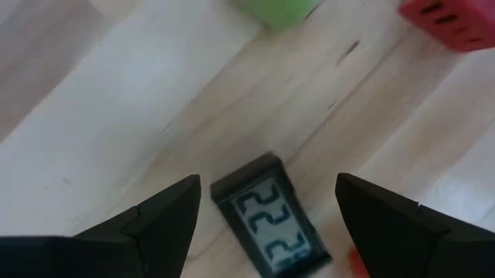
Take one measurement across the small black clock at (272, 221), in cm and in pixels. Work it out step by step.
Real size ≈ 3.4 cm
Opposite edges: (239, 241), (300, 206)
Size in pixels = √((300 − 239)² + (241 − 206)²) = 70 px
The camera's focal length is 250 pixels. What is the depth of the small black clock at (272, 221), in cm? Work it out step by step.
Distance from the camera = focal length × real size ÷ size in pixels = 250 × 3.4 ÷ 70 = 12.1 cm
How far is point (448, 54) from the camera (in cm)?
13.7
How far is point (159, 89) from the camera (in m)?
0.11
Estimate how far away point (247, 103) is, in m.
0.12
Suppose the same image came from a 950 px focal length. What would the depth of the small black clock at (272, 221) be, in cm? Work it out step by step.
Distance from the camera = focal length × real size ÷ size in pixels = 950 × 3.4 ÷ 70 = 46.1 cm
